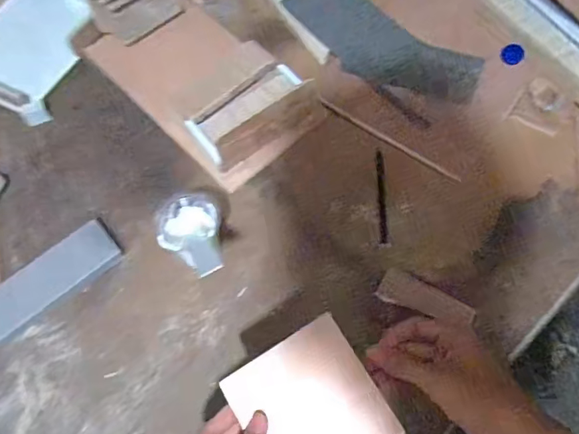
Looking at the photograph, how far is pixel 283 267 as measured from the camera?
1.960 feet

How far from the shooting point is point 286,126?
0.646m

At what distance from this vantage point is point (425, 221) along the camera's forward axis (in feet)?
2.006

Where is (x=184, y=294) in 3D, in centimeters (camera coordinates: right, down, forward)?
(-12.7, 9.3, 58.2)

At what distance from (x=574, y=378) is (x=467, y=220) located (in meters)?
0.996

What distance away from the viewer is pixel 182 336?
56.2cm

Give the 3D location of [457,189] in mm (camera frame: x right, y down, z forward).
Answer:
(218, -36, 627)

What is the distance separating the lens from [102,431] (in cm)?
52.1

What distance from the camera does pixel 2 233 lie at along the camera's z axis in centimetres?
62.4

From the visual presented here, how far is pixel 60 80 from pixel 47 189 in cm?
18.8

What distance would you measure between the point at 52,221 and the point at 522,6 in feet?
2.453

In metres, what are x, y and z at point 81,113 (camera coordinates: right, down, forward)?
(-0.316, -0.157, 0.734)

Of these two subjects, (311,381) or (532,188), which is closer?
(311,381)

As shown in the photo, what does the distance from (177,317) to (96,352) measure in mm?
98

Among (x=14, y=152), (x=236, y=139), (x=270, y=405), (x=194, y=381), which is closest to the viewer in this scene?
(x=270, y=405)

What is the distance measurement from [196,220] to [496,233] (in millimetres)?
374

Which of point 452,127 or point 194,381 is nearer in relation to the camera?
point 194,381

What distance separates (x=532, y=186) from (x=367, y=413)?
40.0cm

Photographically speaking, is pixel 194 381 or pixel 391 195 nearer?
pixel 194 381

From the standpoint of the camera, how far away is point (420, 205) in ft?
2.033

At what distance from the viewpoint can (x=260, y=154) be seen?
2.107 ft

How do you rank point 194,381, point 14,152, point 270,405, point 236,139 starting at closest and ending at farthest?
1. point 270,405
2. point 194,381
3. point 236,139
4. point 14,152

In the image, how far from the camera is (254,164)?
2.114ft
